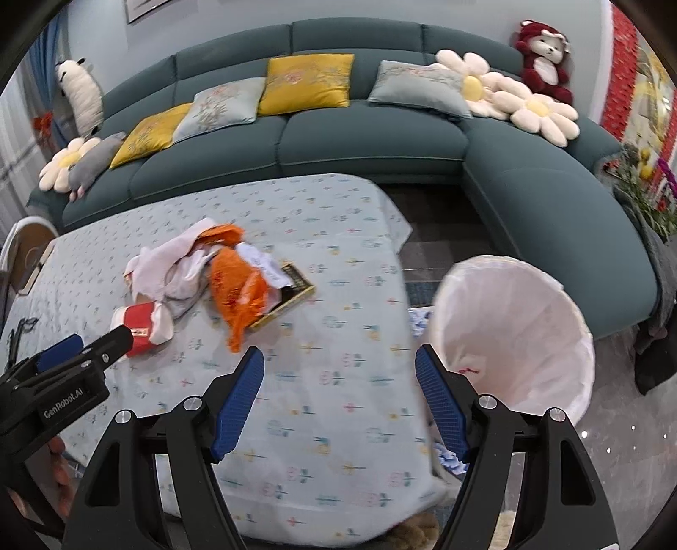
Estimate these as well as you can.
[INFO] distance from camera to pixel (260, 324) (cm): 29.4
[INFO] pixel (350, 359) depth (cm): 27.0
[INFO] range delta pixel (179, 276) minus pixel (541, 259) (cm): -14.6
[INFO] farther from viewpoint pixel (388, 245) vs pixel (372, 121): pixel (372, 121)
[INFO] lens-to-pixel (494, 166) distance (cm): 65.9
